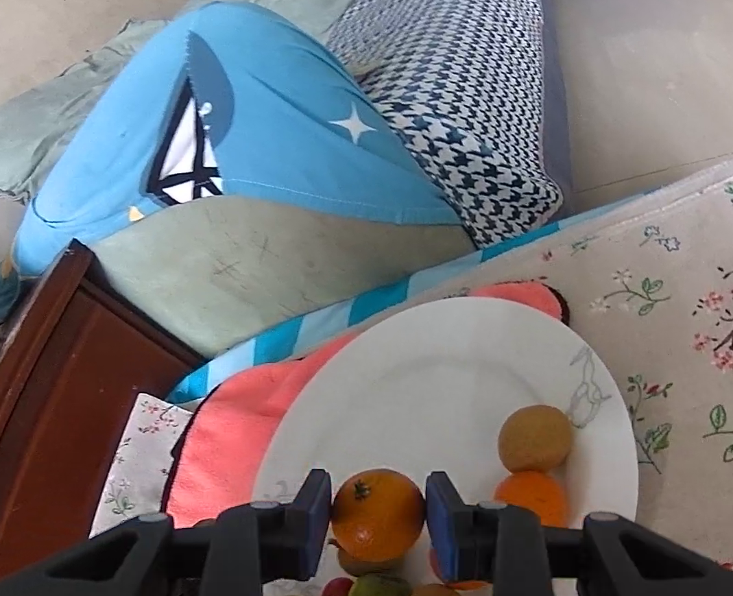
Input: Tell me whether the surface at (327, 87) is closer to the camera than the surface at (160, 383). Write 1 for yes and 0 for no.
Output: 1
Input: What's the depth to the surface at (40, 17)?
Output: 811 mm.
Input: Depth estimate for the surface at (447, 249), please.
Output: 364 mm.
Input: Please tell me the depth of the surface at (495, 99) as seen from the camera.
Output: 538 mm.
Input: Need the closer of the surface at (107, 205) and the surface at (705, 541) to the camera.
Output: The surface at (705, 541).
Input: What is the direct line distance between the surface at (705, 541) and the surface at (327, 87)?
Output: 302 mm.
